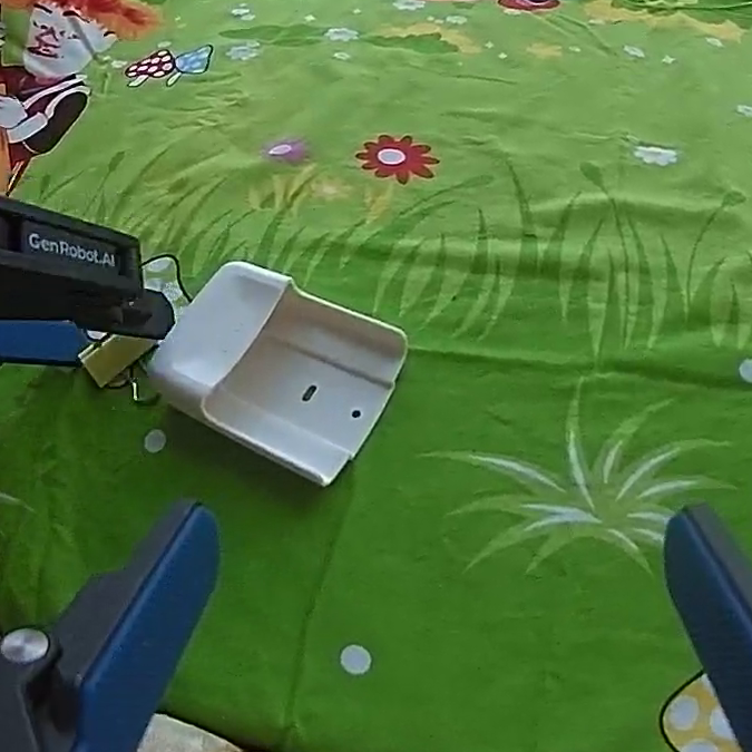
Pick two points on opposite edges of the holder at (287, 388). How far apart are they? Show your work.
Physical span: about 8.6 cm
Opposite edges: (178, 314), (379, 418)
Apparent span = sqrt((379 - 178)^2 + (418 - 314)^2) = 226 px
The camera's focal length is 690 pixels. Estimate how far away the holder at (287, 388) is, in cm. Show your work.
Distance = focal length * physical span / apparent span = 690 * 8.6 / 226 = 26.3 cm
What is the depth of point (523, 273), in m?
0.28
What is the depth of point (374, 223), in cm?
30.2
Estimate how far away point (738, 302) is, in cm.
26.6
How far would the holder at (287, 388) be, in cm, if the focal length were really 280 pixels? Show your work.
Distance = focal length * physical span / apparent span = 280 * 8.6 / 226 = 10.7 cm
